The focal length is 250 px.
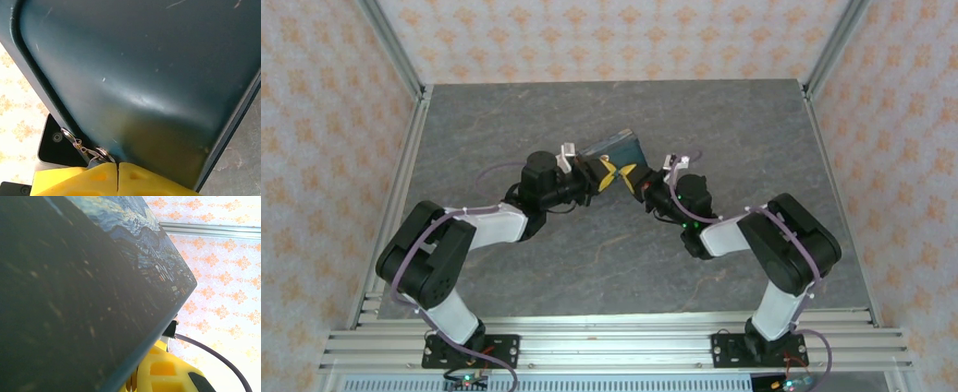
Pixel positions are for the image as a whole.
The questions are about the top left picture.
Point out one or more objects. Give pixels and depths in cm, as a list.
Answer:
- key [95,153]: 12.2 cm

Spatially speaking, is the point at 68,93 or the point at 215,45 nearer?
the point at 215,45

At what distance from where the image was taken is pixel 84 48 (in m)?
0.064

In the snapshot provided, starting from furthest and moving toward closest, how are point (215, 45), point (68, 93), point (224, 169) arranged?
point (224, 169) → point (68, 93) → point (215, 45)

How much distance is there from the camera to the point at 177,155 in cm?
7.0

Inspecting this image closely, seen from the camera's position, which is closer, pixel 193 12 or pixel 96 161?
pixel 193 12

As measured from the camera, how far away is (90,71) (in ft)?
0.213

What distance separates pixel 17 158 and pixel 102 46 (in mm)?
707

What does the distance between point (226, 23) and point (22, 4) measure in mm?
55

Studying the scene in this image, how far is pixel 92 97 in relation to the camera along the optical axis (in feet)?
0.244

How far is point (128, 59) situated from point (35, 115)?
0.707 metres

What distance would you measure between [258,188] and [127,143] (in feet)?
0.659

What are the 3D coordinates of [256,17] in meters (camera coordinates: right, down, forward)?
(0.031, -0.020, 0.061)

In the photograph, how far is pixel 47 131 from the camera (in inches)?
7.68

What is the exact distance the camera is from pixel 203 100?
0.056 metres

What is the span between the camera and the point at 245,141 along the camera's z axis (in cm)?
25.7

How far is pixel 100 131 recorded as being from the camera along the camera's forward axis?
0.097m

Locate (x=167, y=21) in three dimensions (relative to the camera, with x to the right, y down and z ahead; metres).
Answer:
(0.009, -0.019, 0.063)
